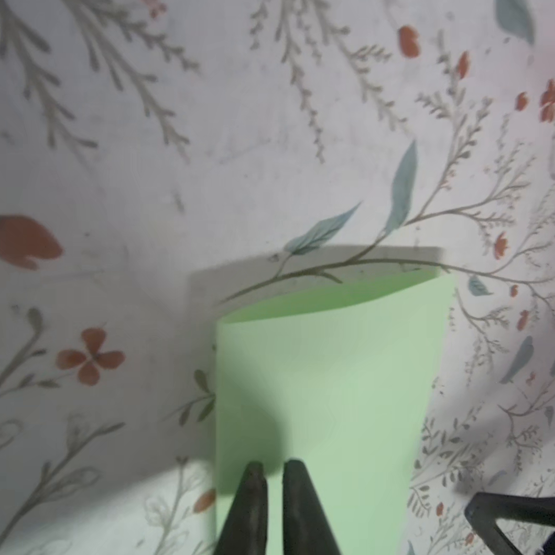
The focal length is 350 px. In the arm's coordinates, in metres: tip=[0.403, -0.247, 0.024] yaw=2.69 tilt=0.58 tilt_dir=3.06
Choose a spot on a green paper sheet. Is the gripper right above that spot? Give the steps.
Green paper sheet: pixel (327, 356)
Going straight down, the gripper lands at: (252, 451)
Gap right in the picture ≈ 0.025 m
Gap up in the picture ≈ 0.023 m
Picture right, in the arm's axes = (cos(yaw), sin(yaw)) = (cos(2.69), sin(2.69)) = (-0.900, 0.436)
Picture up, in the arm's axes = (-sin(yaw), cos(yaw)) = (-0.436, -0.900)
Move = gap right × picture right + gap up × picture up = 0.025 × (-0.900, 0.436) + 0.023 × (-0.436, -0.900) = (-0.033, -0.010) m
Goal = tip + move = (0.403, -0.247) + (-0.033, -0.010) = (0.370, -0.257) m
Distance to move = √((-0.033)² + (-0.010)²) = 0.034 m
Lined up (within 0.02 m)? 0.034 ≥ 0.02, so no
